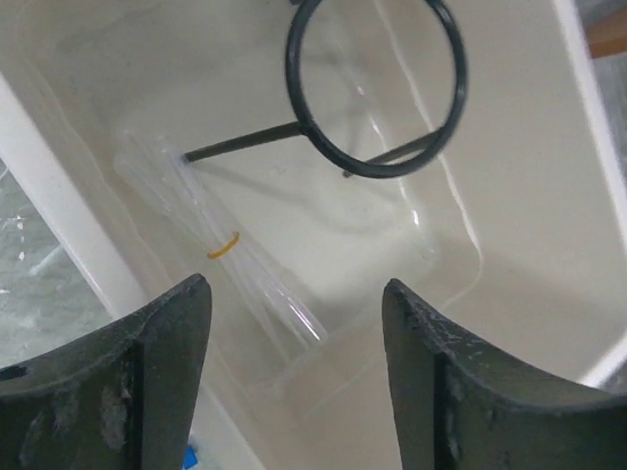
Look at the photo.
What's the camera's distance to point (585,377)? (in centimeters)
Its depth is about 23.2 cm.

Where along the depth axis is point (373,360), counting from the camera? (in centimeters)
Roughly 31.1 cm.

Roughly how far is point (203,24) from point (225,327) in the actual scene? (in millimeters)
Somewhere around 180 mm.

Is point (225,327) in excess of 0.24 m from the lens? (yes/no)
Yes.

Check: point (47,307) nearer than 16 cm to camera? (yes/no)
No.

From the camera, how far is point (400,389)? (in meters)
0.116 m from the camera.

